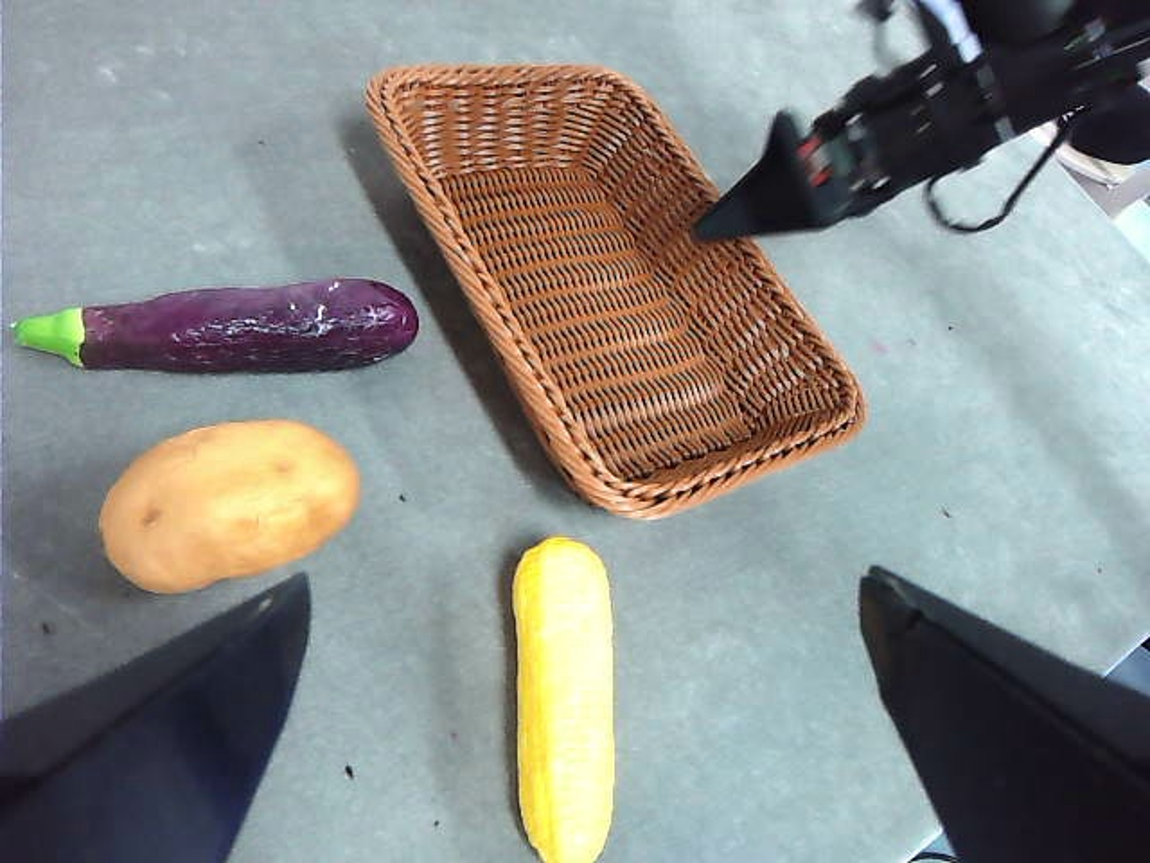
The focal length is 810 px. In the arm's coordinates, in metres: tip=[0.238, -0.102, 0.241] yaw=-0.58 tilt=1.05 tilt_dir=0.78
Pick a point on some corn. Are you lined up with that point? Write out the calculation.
Corn: at (561, 597)
Spot straight below the gripper: (380, 861)
Gap right in the image ≈ 0.055 m
Gap up in the image ≈ 0.096 m
Image right, in the arm's axes = (cos(yaw), sin(yaw)) = (cos(-0.58), sin(-0.58)) = (0.836, -0.548)
Image up, in the arm's axes = (-sin(yaw), cos(yaw)) = (0.548, 0.836)
Move = gap right * image right + gap up * image up = 0.055 * (0.836, -0.548) + 0.096 * (0.548, 0.836) = (0.099, 0.050) m
New position = tip + move = (0.238, -0.102) + (0.099, 0.050) = (0.337, -0.052) m
Length of the move = sqrt(0.099^2 + 0.050^2) = 0.111 m
Lined up (within 0.02 m)? 0.111 >= 0.02, so no
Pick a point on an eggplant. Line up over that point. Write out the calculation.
Eggplant: at (329, 324)
Spot straight below the gripper: (380, 861)
Gap right in the image ≈ -0.062 m
Gap up in the image ≈ 0.217 m
Image right, in the arm's axes = (cos(yaw), sin(yaw)) = (cos(-0.58), sin(-0.58)) = (0.836, -0.548)
Image up, in the arm's axes = (-sin(yaw), cos(yaw)) = (0.548, 0.836)
Move = gap right * image right + gap up * image up = -0.062 * (0.836, -0.548) + 0.217 * (0.548, 0.836) = (0.067, 0.215) m
New position = tip + move = (0.238, -0.102) + (0.067, 0.215) = (0.305, 0.113) m
Length of the move = sqrt(0.067^2 + 0.215^2) = 0.225 m
Lined up already (within 0.02 m)? 0.225 >= 0.02, so no
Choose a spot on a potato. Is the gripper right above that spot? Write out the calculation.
Potato: at (234, 498)
Spot straight below the gripper: (380, 861)
Gap right in the image ≈ -0.078 m
Gap up in the image ≈ 0.107 m
Image right, in the arm's axes = (cos(yaw), sin(yaw)) = (cos(-0.58), sin(-0.58)) = (0.836, -0.548)
Image up, in the arm's axes = (-sin(yaw), cos(yaw)) = (0.548, 0.836)
Move = gap right * image right + gap up * image up = -0.078 * (0.836, -0.548) + 0.107 * (0.548, 0.836) = (-0.007, 0.132) m
New position = tip + move = (0.238, -0.102) + (-0.007, 0.132) = (0.231, 0.030) m
Length of the move = sqrt((-0.007)^2 + 0.132^2) = 0.132 m
Lined up (within 0.02 m)? 0.132 >= 0.02, so no
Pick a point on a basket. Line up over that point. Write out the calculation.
Basket: at (672, 376)
Spot straight below the gripper: (380, 861)
Gap right in the image ≈ 0.134 m
Gap up in the image ≈ 0.267 m
Image right, in the arm's axes = (cos(yaw), sin(yaw)) = (cos(-0.58), sin(-0.58)) = (0.836, -0.548)
Image up, in the arm's axes = (-sin(yaw), cos(yaw)) = (0.548, 0.836)
Move = gap right * image right + gap up * image up = 0.134 * (0.836, -0.548) + 0.267 * (0.548, 0.836) = (0.258, 0.150) m
New position = tip + move = (0.238, -0.102) + (0.258, 0.150) = (0.496, 0.048) m
Length of the move = sqrt(0.258^2 + 0.150^2) = 0.298 m
Lined up already (within 0.02 m)? 0.298 >= 0.02, so no
